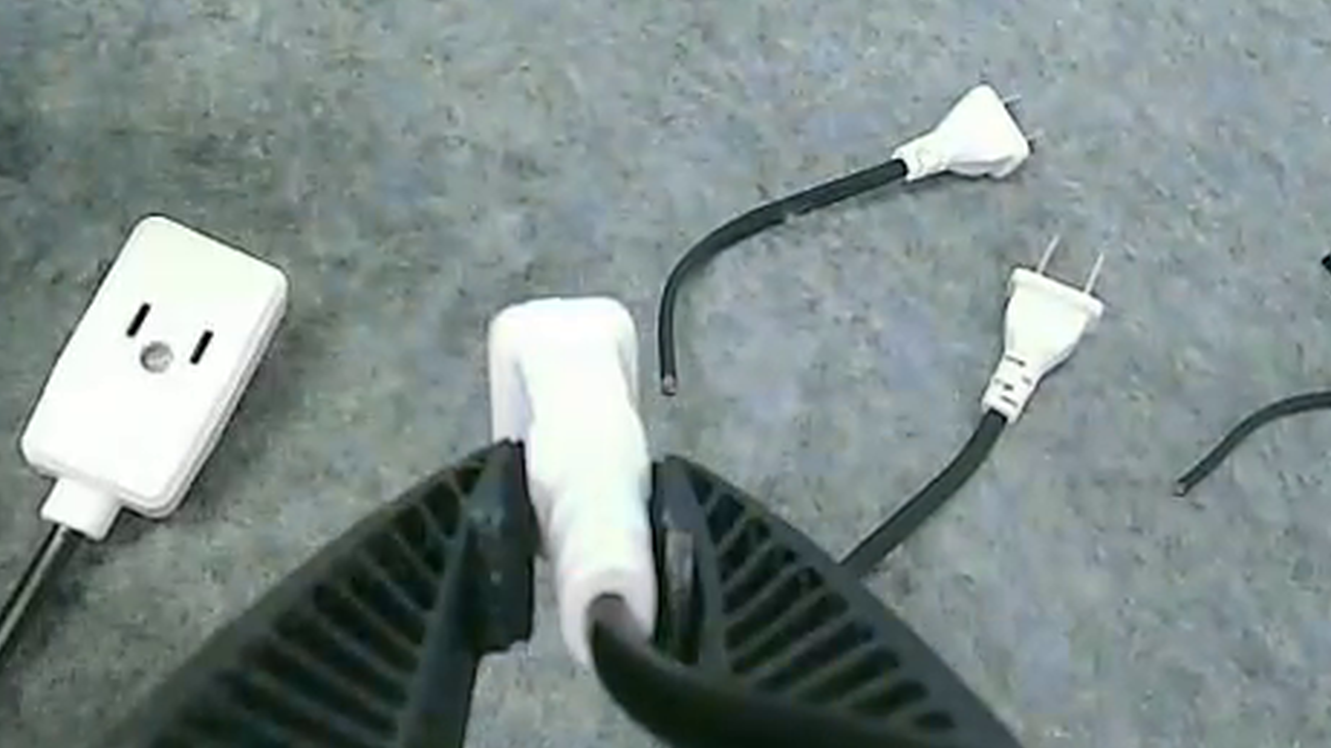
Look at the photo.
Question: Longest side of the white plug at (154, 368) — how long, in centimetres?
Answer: 5.6 centimetres

